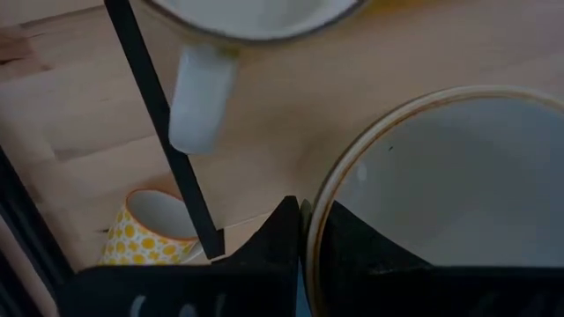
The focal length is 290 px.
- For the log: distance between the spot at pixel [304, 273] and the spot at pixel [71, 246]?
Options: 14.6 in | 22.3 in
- 14.6 in
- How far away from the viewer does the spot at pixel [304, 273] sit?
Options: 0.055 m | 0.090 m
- 0.090 m
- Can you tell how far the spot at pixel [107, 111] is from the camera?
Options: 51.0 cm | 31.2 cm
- 31.2 cm
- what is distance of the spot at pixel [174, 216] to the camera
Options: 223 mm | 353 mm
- 353 mm
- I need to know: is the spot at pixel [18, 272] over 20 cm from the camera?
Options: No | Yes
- Yes
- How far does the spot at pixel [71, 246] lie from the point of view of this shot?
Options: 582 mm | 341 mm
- 341 mm
